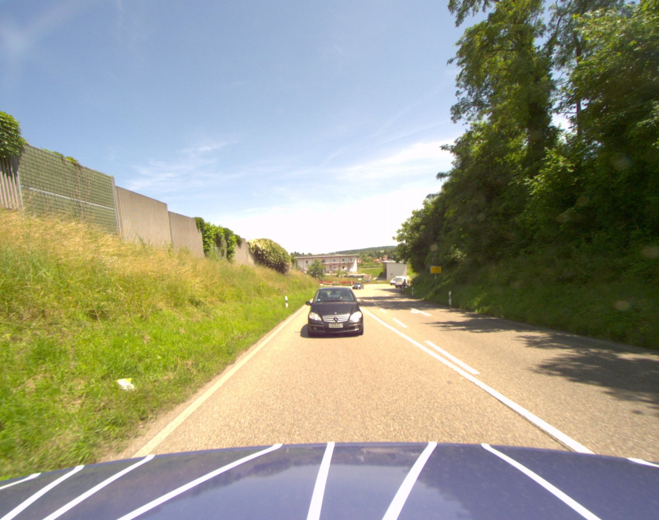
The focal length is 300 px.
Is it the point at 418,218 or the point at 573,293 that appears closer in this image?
the point at 573,293

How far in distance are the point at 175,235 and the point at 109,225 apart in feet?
20.3

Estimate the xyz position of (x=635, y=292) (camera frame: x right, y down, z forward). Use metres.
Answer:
(8.57, 0.93, 8.31)

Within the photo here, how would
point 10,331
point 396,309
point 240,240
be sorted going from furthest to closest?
point 240,240 → point 396,309 → point 10,331

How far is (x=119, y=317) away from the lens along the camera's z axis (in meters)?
6.80

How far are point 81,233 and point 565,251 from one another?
62.6ft

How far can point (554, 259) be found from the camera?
41.8ft

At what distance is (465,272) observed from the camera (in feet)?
77.2

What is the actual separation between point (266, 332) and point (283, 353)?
3.26 metres

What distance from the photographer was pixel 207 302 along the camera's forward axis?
1200 centimetres

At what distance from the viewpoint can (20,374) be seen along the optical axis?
11.8 feet

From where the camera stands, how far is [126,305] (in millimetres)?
7164

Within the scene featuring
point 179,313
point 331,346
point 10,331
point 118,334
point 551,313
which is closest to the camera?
point 10,331

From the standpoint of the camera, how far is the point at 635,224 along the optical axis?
1041 cm

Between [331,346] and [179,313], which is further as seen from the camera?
[179,313]

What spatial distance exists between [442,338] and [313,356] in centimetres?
411

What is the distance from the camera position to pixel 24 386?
3.53 m

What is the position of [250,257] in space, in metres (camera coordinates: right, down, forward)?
(-9.53, -0.13, 36.37)

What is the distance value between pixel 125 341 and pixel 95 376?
1535 mm

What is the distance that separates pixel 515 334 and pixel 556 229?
674cm

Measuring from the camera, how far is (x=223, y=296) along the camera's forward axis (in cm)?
1401

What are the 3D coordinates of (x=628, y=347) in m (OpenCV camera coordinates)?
(7.12, 2.10, 6.92)

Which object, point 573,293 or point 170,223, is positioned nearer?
point 573,293
